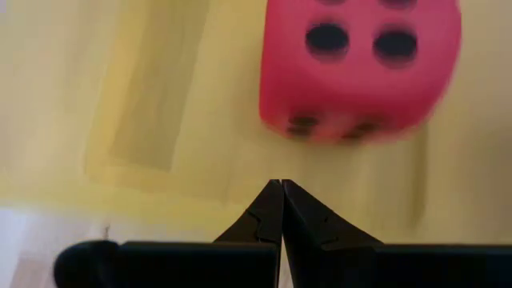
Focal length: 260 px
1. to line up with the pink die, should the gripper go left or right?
right
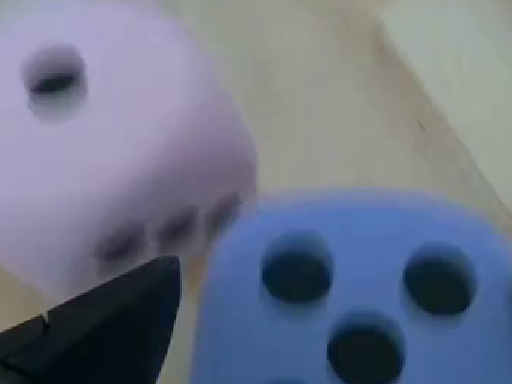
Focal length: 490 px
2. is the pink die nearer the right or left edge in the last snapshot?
left
